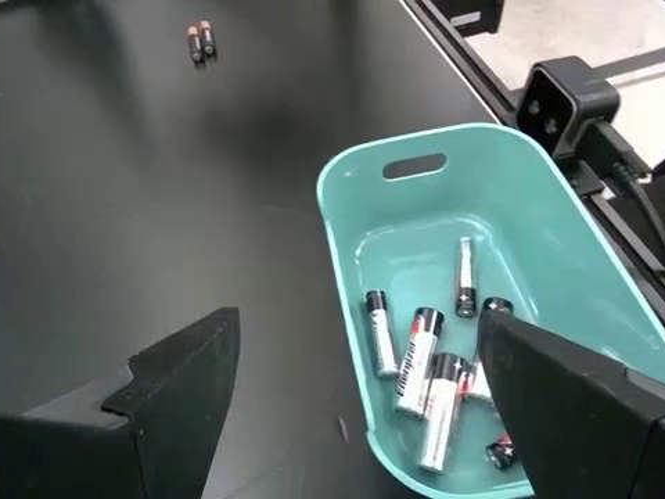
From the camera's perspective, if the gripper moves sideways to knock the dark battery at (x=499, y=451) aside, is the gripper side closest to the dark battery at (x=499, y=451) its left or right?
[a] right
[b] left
a

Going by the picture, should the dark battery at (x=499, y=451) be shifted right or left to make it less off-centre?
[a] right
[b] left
b

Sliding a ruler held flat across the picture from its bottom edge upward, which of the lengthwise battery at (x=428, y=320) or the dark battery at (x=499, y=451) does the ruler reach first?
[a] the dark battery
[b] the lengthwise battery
a

